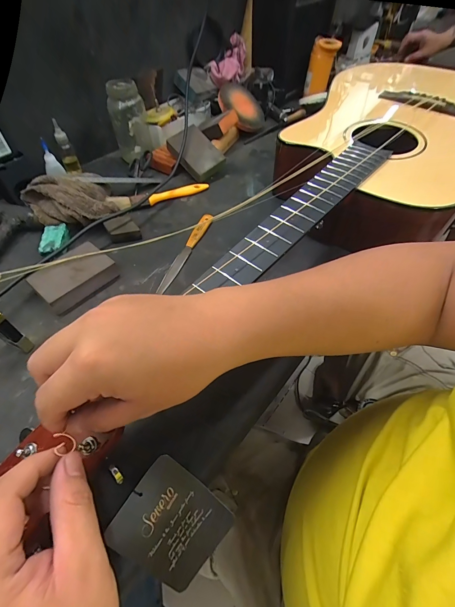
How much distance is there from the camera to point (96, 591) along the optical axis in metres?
0.16

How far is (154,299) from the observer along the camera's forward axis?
219mm

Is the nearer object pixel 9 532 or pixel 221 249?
pixel 9 532

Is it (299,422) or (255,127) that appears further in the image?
(299,422)

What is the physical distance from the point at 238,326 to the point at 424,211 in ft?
1.03

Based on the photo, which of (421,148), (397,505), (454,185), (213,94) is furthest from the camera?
(213,94)

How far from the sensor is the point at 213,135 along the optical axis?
0.63m

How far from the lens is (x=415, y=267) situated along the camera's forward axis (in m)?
0.25

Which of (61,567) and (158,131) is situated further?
(158,131)

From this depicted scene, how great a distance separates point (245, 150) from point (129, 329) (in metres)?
0.61

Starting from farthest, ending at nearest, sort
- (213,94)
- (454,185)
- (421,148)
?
(213,94)
(454,185)
(421,148)

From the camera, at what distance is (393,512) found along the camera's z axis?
0.23m

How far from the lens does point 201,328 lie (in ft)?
0.67

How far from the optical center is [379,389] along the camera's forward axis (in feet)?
1.62

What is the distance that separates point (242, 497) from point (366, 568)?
0.756 feet

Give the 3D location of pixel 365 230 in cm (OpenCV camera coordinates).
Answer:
(19.9, -10.5, 41.7)

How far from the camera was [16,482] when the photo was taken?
0.548ft

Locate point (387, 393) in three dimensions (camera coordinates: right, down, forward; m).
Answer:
(0.269, 0.151, 0.485)

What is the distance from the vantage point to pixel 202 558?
258 millimetres

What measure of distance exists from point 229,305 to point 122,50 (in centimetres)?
61.3

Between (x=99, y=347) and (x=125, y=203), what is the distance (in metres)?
0.41

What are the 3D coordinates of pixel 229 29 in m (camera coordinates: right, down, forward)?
(0.006, -0.700, 0.739)

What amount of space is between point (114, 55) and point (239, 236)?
1.416 ft
